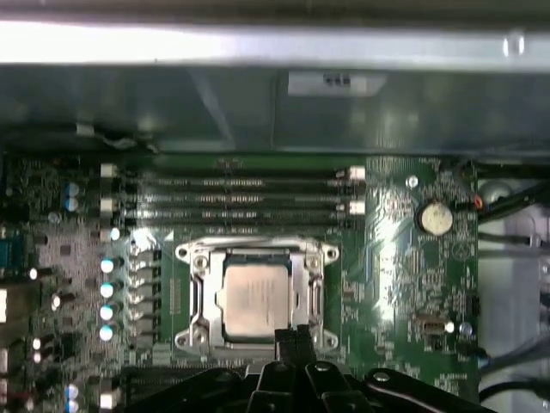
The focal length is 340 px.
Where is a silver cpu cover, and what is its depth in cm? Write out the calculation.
Pixel: (256, 286)
Edge pixels: (190, 296), (323, 297)
Size in pixels = √((323 − 190)² + (297 − 296)²) = 133 px
True size ≈ 8.2 cm
Depth = focal length × true size / size in pixels = 340 × 8.2 / 133 = 21.0 cm
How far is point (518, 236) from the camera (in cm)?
23.6
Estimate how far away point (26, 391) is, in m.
0.193
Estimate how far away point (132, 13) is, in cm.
6.8
